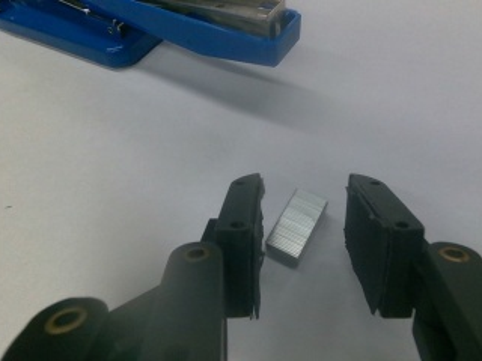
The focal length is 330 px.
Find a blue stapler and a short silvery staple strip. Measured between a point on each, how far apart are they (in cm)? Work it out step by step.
Blue stapler: at (106, 30), depth ≈ 16.5 cm
Short silvery staple strip: at (295, 223), depth ≈ 11.6 cm
Gap across the image ≈ 13.0 cm
Depth gap = 16.5 − 11.6 = 4.9 cm
Distance = √(gap across the image² + depth gap²) = √(13.0² + 4.9²) = 13.9 cm
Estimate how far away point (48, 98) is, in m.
0.158
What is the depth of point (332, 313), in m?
0.104
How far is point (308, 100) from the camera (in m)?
0.154
